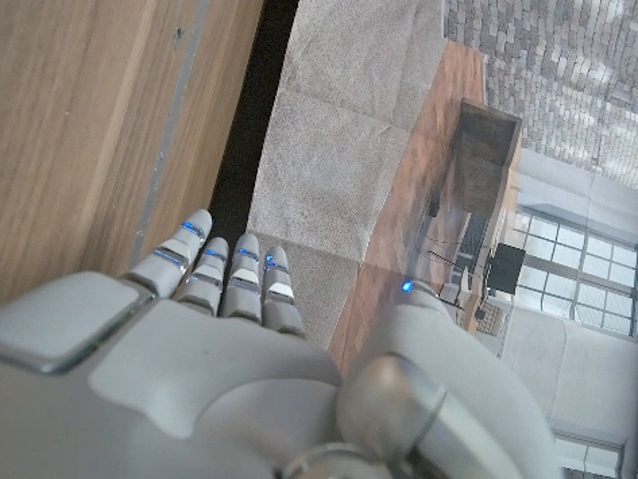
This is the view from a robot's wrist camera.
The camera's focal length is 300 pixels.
### If you stretched a string from the surface at 261,238 straight to the surface at 610,402, how long would it be?
Roughly 27.4 inches.

### The surface at 128,162 — depth?
Roughly 7.8 inches.

### the camera and the surface at 464,124 more than 14 inches apart?
Yes.

### By how much does the camera's distance to the surface at 610,402 exceed its distance to the surface at 261,238?
Roughly 4.6 inches.

### So which is further, the surface at 575,104 or the surface at 328,285?
The surface at 575,104.

